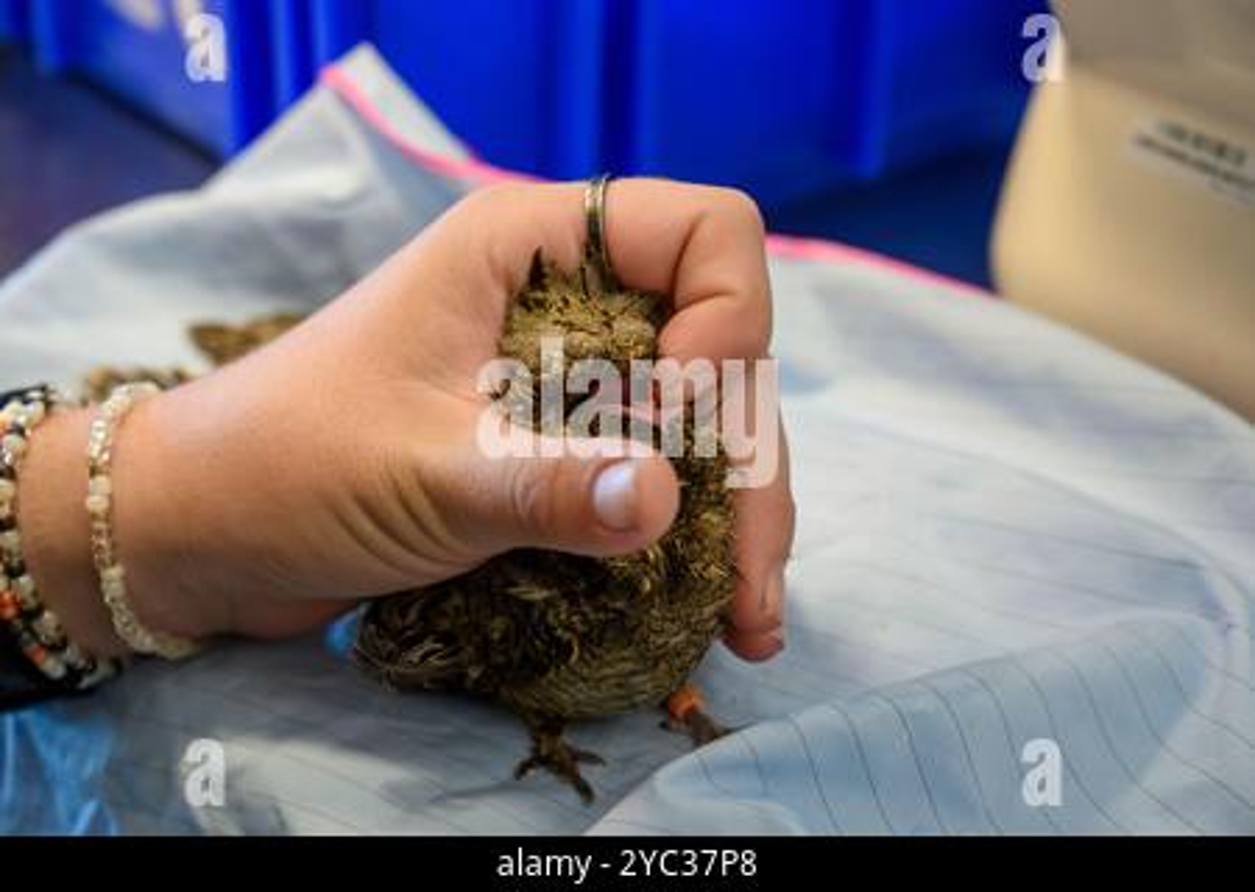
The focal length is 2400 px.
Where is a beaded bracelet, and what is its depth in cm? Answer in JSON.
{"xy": [107, 528], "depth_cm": 52.0}
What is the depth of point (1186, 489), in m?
0.573
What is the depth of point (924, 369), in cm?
62.6
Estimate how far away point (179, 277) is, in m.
0.681
